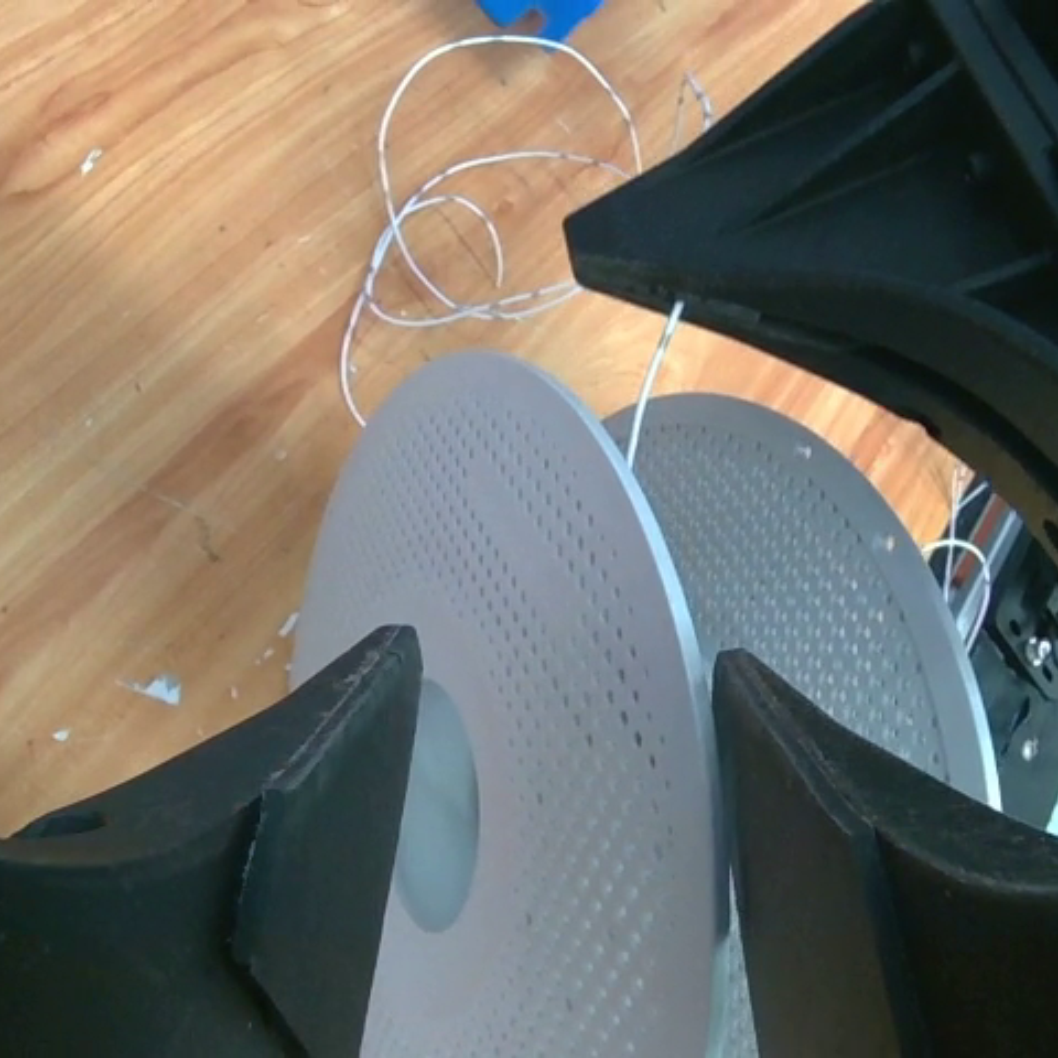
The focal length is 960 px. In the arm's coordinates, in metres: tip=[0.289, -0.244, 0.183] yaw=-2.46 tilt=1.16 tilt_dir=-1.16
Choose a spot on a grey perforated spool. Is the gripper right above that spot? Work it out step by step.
Grey perforated spool: pixel (807, 585)
Spot straight below the gripper: (563, 656)
Gap right in the image ≈ 0.066 m
Gap up in the image ≈ 0.020 m
Image right, in the arm's axes = (cos(yaw), sin(yaw)) = (cos(-2.46), sin(-2.46)) = (-0.777, -0.630)
Image up, in the arm's axes = (-sin(yaw), cos(yaw)) = (0.630, -0.777)
Move = gap right × image right + gap up × image up = 0.066 × (-0.777, -0.630) + 0.020 × (0.630, -0.777) = (-0.039, -0.057) m
Goal = tip + move = (0.289, -0.244) + (-0.039, -0.057) = (0.250, -0.301) m
Length of the move = √((-0.039)² + (-0.057)²) = 0.069 m
Lined up (within 0.02 m)? 0.069 ≥ 0.02, so no
